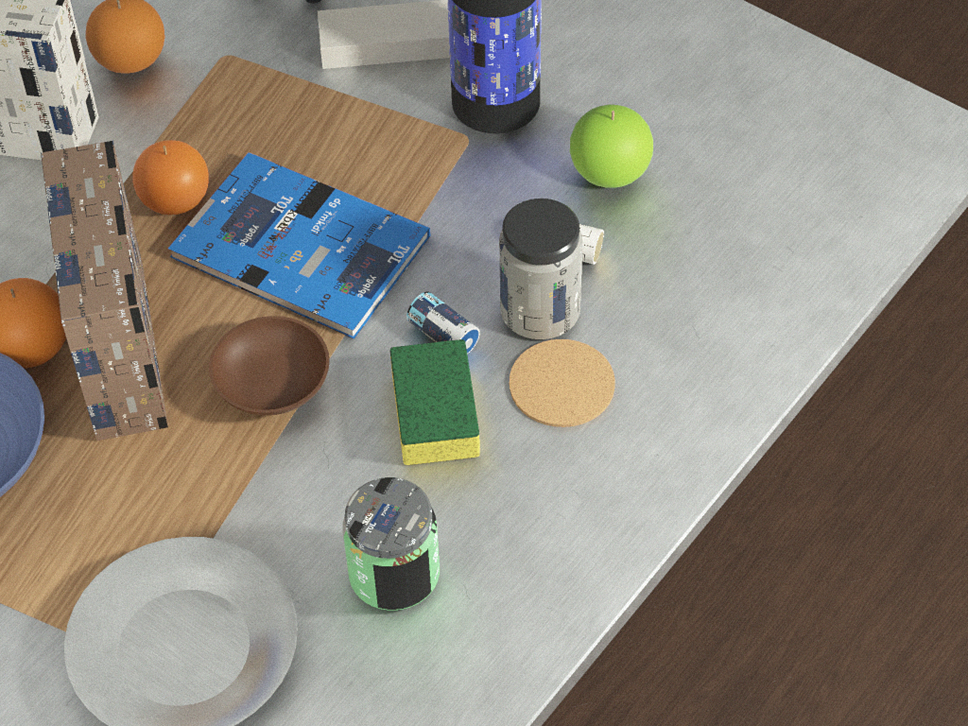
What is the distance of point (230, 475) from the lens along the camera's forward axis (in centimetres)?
176.7

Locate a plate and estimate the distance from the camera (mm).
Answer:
(181,635), 1669 mm

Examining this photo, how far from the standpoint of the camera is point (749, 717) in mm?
2406

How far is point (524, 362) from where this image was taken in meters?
1.83

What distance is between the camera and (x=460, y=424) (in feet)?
5.74

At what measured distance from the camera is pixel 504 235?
5.806 ft

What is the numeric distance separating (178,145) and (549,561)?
0.54 meters

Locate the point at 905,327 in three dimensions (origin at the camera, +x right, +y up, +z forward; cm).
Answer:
(56.7, 4.8, 274.8)

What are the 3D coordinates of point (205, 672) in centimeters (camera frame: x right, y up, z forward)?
(-22.5, -25.0, 164.8)

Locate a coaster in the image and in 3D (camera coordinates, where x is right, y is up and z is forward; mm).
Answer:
(561, 383), at (69, -18, 1816)

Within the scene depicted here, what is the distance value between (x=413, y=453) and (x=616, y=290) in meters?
0.27

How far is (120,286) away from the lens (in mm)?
1672

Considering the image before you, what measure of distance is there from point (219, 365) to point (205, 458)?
9.0cm

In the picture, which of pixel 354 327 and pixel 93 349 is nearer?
pixel 93 349

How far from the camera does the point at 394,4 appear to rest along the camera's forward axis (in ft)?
6.80

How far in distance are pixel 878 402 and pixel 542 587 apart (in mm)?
1094

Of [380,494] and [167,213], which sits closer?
[380,494]

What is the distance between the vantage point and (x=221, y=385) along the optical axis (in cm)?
180.6
